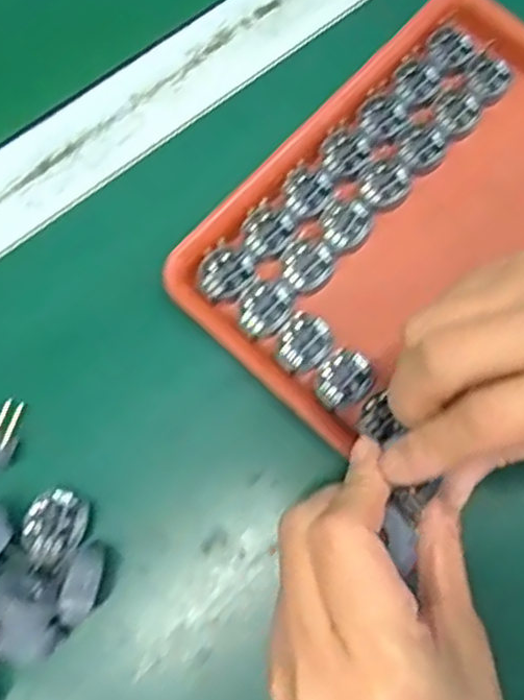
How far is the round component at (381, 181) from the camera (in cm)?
37.4
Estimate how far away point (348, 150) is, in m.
0.377
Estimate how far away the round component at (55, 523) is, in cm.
31.7
